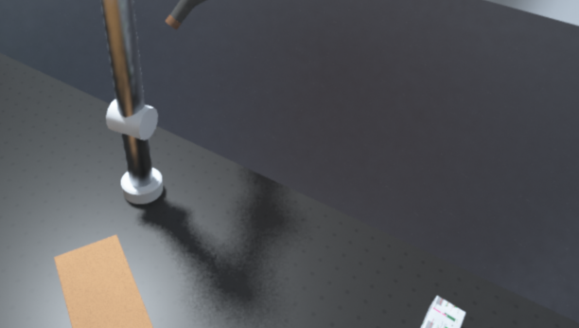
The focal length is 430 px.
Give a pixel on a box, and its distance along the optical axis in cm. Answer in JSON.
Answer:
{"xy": [107, 309], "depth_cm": 65.2}

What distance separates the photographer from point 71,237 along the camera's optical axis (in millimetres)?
780

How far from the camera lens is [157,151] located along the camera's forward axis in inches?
38.25

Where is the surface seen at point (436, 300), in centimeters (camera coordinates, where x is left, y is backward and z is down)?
(-24.7, -73.6, 22.9)

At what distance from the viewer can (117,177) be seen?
0.899m

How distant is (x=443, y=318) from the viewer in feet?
2.344

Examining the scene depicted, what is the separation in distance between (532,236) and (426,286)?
4.878 ft

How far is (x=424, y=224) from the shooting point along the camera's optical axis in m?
1.977

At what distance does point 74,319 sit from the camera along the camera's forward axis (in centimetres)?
63.5

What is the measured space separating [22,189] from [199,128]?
1.455 m

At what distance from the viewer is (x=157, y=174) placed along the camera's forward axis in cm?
87.1

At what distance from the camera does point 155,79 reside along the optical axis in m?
2.571

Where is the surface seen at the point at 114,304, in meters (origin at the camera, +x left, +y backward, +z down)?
(0.268, -0.659, 0.214)

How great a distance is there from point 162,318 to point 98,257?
0.485 ft
